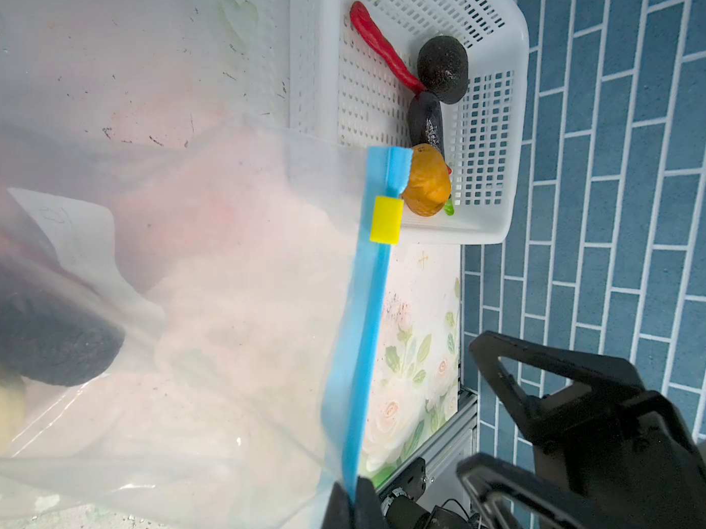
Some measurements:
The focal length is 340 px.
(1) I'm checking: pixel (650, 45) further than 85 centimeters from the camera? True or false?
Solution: false
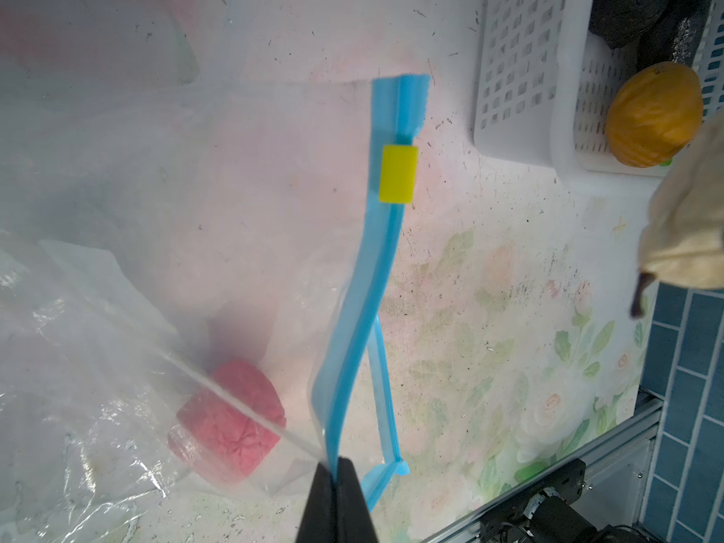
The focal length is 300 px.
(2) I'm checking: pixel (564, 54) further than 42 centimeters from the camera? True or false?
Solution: false
